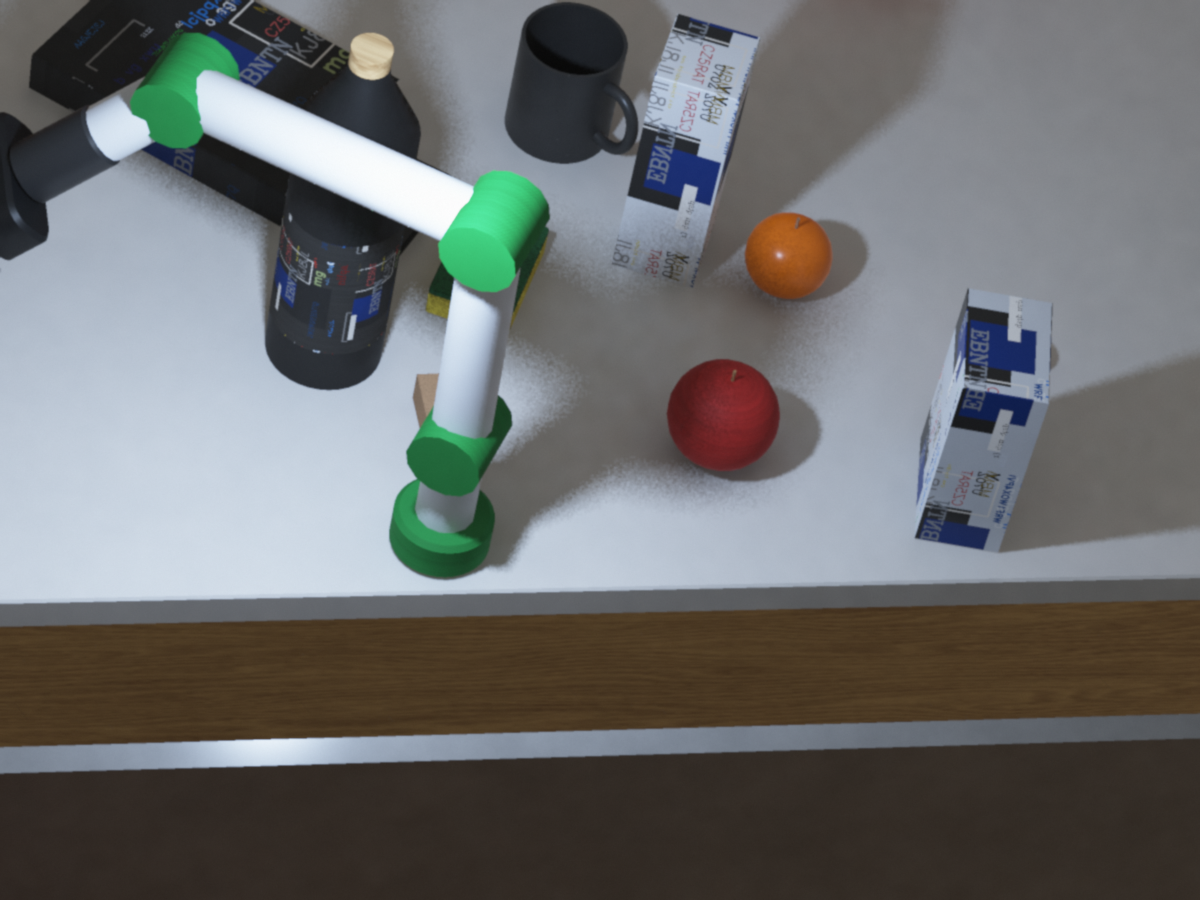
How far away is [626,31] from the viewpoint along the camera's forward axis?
3738 mm

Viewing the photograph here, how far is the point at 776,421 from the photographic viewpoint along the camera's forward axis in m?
3.413

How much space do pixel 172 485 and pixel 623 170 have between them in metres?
0.496

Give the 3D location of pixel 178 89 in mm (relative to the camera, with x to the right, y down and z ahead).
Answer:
(-292, -250, 3219)

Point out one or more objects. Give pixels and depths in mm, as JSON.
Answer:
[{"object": "box", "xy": [685, 149], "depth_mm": 3458}, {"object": "mug", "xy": [569, 85], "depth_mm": 3564}]

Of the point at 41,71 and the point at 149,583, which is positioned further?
the point at 41,71

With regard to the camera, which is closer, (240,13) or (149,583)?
(149,583)

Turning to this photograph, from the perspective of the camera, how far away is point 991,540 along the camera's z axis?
134.73 inches

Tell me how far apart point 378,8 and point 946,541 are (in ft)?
2.188

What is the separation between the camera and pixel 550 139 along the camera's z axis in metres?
3.609

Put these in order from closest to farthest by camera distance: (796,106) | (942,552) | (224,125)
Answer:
(224,125) < (942,552) < (796,106)

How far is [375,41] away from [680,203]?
35.5 cm

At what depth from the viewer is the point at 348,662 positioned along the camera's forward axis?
435.9 cm

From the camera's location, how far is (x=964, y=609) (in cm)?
452.0

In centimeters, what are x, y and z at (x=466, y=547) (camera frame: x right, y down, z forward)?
(-9.5, 7.0, 331.3)

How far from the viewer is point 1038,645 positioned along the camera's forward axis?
4505 millimetres

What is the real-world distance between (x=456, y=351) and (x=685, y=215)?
1.249 ft

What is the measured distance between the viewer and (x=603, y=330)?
3518 mm
